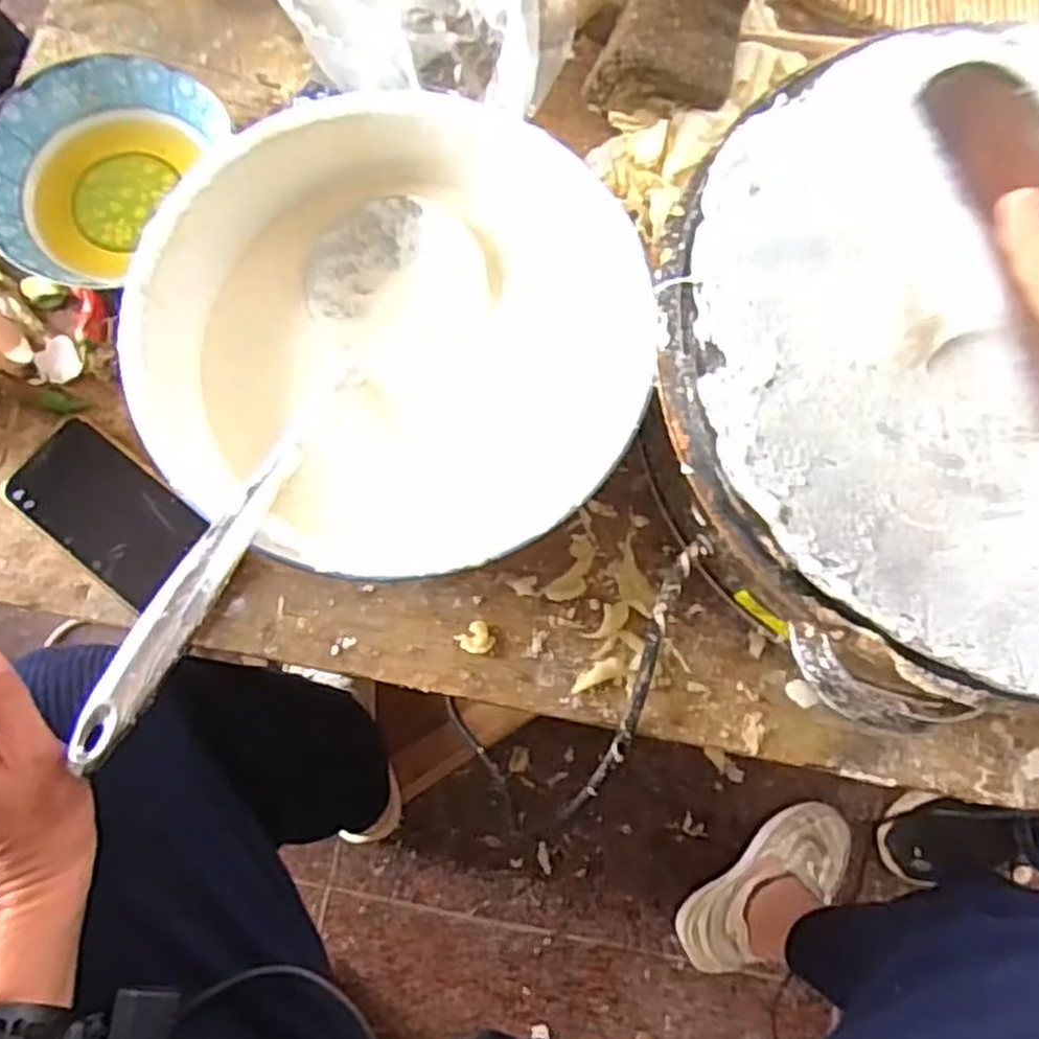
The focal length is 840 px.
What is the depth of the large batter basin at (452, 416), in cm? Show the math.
Edge pixels: (115, 336), (654, 336)
Physical size: about 33.5 cm
Size in pixels = 654 - 115 = 539 px
Distance = focal length * physical size / size in pixels = 840 * 33.5 / 539 = 52.2 cm
